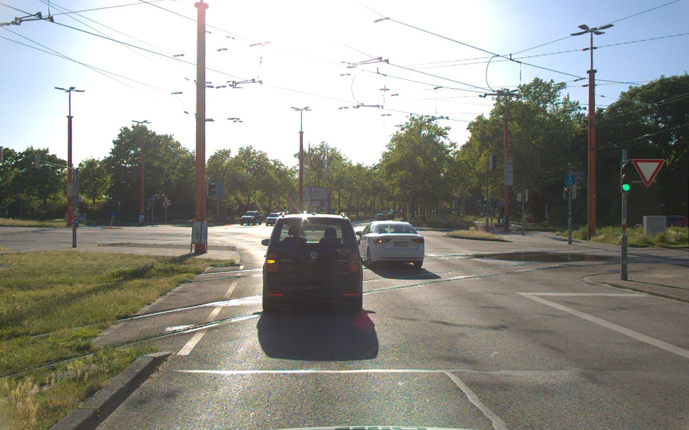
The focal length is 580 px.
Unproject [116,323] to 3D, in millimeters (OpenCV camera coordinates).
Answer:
(-3439, 1564, 8527)

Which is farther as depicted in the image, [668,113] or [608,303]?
[668,113]

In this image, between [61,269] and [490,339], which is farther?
[61,269]

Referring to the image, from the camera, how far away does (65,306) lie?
959 cm

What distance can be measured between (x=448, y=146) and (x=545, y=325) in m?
71.0

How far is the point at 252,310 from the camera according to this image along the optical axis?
10047mm

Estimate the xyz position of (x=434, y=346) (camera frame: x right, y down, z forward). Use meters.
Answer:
(1.04, 1.60, 7.19)

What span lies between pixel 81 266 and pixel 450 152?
66359 millimetres

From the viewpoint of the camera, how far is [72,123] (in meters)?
55.4

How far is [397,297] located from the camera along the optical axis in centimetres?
1208

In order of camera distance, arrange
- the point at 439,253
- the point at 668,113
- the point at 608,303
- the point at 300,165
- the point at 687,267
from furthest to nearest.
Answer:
1. the point at 300,165
2. the point at 668,113
3. the point at 439,253
4. the point at 687,267
5. the point at 608,303

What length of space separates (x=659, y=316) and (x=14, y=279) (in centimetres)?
1316

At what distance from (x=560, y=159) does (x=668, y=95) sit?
21.5 m

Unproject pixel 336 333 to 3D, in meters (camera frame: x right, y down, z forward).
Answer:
(-0.19, 1.60, 7.93)

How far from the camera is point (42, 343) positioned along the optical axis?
7.06 meters

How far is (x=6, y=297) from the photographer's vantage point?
428 inches

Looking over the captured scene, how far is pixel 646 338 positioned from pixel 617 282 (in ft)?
24.3

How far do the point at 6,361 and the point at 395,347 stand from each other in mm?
4223

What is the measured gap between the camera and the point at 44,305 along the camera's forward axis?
30.8 feet

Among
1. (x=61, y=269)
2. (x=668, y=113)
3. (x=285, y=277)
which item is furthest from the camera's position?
(x=668, y=113)

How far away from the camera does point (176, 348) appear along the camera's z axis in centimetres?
689

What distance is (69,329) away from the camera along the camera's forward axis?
7.90m

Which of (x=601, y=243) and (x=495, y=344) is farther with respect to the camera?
(x=601, y=243)
